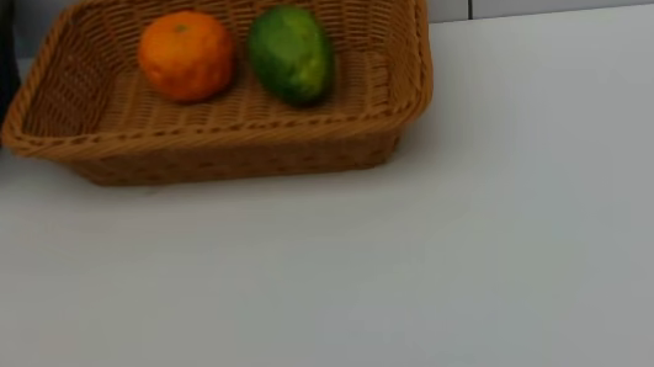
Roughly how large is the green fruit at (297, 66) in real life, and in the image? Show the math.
Actual size ~ 8.0 cm
Edges: (269, 10), (315, 101)
Apparent size = sqrt((315 - 269)**2 + (101 - 10)**2) = 102 px
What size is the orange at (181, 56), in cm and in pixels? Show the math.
Actual size ~ 7.2 cm
Edges: (138, 56), (233, 56)
Apparent size = 233 - 138 = 95 px
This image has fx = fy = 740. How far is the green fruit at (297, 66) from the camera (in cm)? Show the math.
Depth = focal length * actual size / apparent size = 740 * 8.0 / 102 = 58.0 cm
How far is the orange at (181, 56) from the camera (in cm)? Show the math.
Depth = focal length * actual size / apparent size = 740 * 7.2 / 95 = 56.1 cm
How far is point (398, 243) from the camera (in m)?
0.486
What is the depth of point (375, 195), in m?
0.520
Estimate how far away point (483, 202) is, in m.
0.506
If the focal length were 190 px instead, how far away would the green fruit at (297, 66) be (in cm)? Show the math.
Depth = focal length * actual size / apparent size = 190 * 8.0 / 102 = 14.9 cm
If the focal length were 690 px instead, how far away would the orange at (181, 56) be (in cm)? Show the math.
Depth = focal length * actual size / apparent size = 690 * 7.2 / 95 = 52.3 cm
